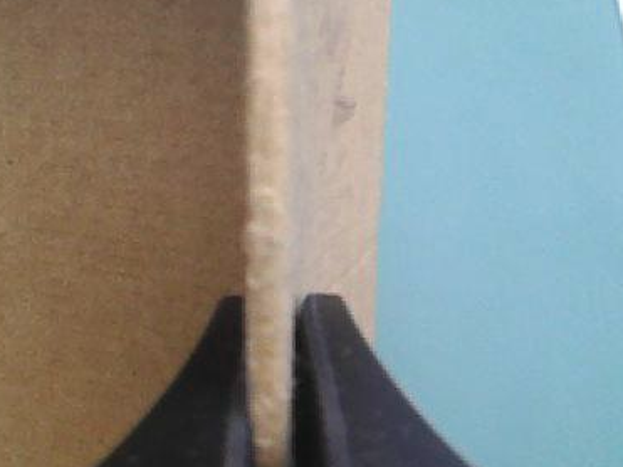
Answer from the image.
Input: What is the depth value of the point at (449, 333) in cm? Reply in plain English.
Output: The camera is 38.3 centimetres from the point at (449, 333).
Input: What's the front-to-back distance from the point at (190, 288) to the point at (392, 367), relative to the camera in cm? Reply in plain English.
Output: Just about 19.2 centimetres.
Input: Is the point at (568, 398) at less than 87 centimetres from the camera? Yes or no?
Output: Yes
Input: how far away is the point at (588, 257) from the camera in this shot
Give it in cm. Reply in plain English.
Output: Roughly 39.1 centimetres.
Input: So how far away from us is the point at (479, 385) in this picture in cm? Reply in plain English.
Output: Depth: 38.0 centimetres.
